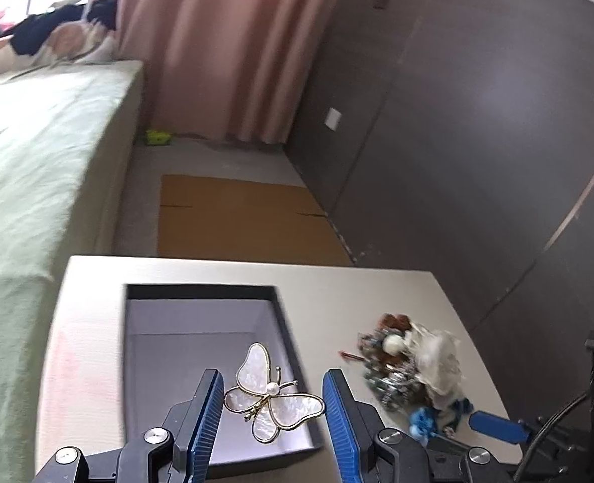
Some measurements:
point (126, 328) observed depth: 0.155 m
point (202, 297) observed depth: 0.192 m
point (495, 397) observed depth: 0.264 m
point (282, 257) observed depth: 1.009 m
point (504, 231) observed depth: 0.592 m
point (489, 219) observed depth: 0.631 m
